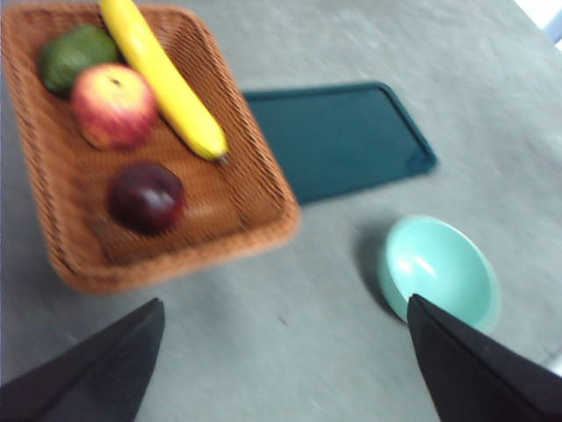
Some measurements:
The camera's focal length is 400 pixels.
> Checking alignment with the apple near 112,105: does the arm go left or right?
left
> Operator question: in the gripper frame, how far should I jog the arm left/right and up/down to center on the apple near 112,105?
14.6 centimeters left, 3.7 centimeters up
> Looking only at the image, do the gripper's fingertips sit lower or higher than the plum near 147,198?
lower
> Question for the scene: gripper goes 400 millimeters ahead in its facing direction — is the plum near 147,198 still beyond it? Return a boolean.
false
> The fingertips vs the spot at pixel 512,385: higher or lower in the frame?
higher
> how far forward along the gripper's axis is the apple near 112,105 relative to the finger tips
23.7 centimeters
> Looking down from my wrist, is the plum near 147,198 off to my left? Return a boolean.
true
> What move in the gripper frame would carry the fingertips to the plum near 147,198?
11.1 centimeters left, 2.9 centimeters down, 19.3 centimeters forward
